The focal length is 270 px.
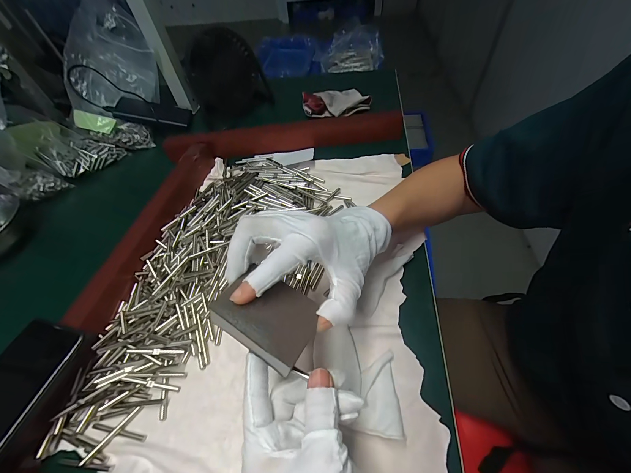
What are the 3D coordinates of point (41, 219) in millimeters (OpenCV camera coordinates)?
(-446, -28, 441)

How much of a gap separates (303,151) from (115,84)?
1.294ft

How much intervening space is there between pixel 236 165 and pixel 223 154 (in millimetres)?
35

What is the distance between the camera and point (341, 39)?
124.1 centimetres

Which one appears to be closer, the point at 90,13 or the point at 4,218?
the point at 4,218

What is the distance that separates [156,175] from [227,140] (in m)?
0.191

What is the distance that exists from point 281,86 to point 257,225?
1.588ft

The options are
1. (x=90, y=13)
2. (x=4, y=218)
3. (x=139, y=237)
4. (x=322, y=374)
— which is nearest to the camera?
(x=322, y=374)

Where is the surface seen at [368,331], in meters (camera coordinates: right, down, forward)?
(0.052, 0.095, 0.269)

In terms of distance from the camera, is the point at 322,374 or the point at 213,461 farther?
the point at 213,461

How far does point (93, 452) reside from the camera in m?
0.231

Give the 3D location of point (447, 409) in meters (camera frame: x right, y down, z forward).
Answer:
(0.109, 0.143, 0.224)

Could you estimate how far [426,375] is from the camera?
241 mm

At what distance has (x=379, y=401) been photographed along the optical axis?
0.230 metres

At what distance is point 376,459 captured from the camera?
21.1 cm

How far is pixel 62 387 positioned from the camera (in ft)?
0.837

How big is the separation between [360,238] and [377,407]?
0.467ft

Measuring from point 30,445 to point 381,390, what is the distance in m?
0.311

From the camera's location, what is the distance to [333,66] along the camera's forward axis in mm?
1306

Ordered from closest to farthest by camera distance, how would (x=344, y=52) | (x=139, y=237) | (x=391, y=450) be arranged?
(x=391, y=450)
(x=139, y=237)
(x=344, y=52)

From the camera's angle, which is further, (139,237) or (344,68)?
(344,68)

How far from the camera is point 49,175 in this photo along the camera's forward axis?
1.482 feet

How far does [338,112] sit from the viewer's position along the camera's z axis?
19.34 inches
